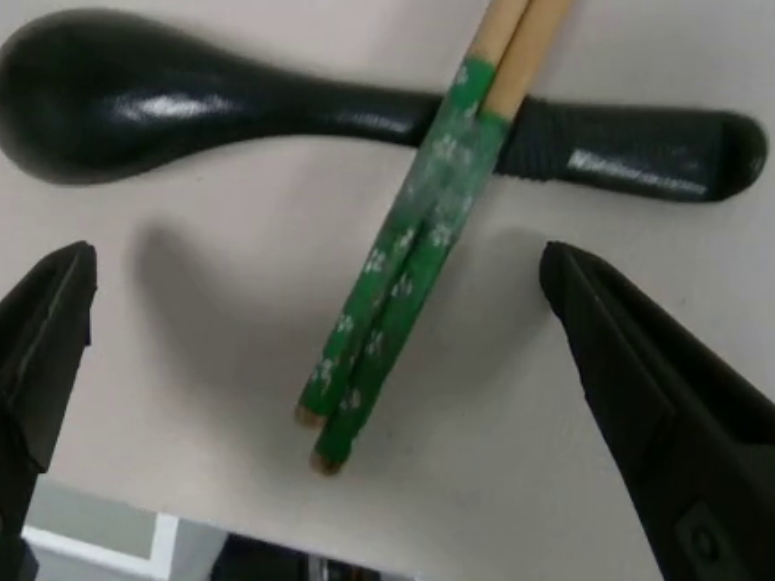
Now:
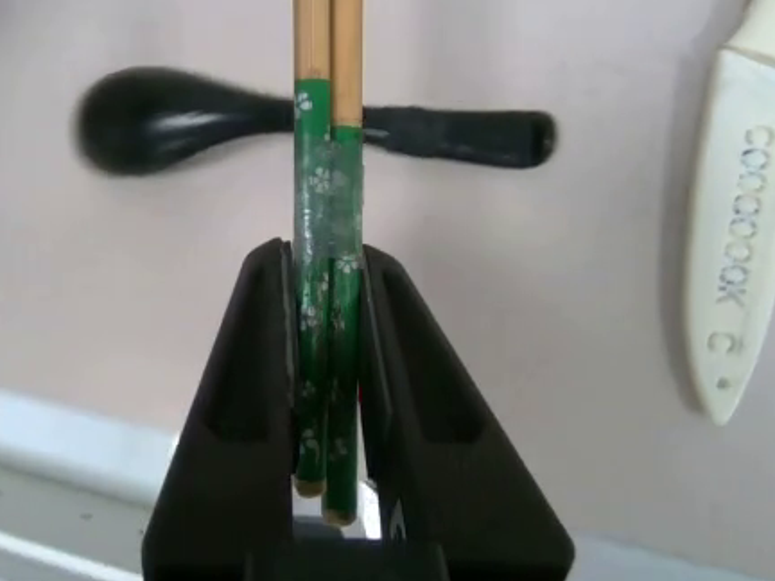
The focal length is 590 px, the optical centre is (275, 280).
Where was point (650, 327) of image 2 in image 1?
out of view
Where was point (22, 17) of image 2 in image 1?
out of view
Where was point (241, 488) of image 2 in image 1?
on the gripper
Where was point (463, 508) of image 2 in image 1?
on the gripper
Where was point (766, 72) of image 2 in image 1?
out of view
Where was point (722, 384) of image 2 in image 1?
out of view
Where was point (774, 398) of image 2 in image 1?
out of view
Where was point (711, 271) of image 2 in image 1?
out of view
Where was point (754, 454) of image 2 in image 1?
out of view
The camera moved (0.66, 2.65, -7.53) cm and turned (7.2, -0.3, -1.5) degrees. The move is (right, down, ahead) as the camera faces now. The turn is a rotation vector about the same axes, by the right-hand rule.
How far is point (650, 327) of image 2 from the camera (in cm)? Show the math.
Same point in image 1: out of view, so can't triangulate
Estimated depth ≈ 21.0 cm
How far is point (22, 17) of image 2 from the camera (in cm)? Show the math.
Same point in image 1: out of view, so can't triangulate
Estimated depth ≈ 26.6 cm
